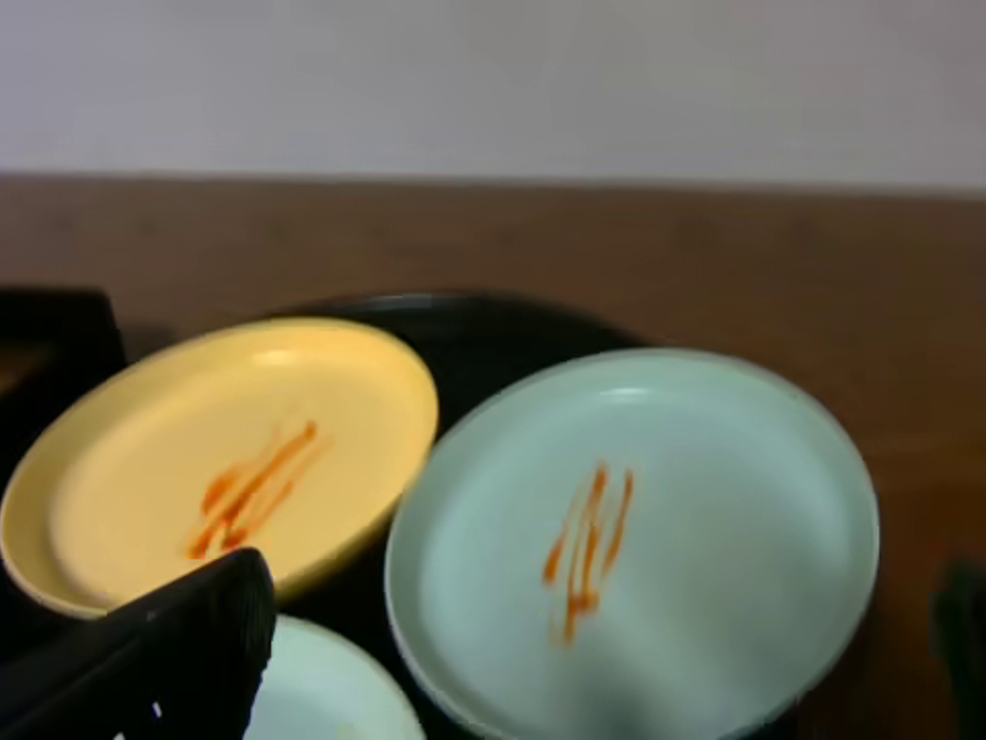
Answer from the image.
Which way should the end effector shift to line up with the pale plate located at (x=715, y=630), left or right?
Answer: right
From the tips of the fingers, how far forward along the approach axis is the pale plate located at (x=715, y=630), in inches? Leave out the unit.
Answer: 4.3
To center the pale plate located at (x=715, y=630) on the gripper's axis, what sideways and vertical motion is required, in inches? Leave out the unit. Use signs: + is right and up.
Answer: [1.7, -4.6]
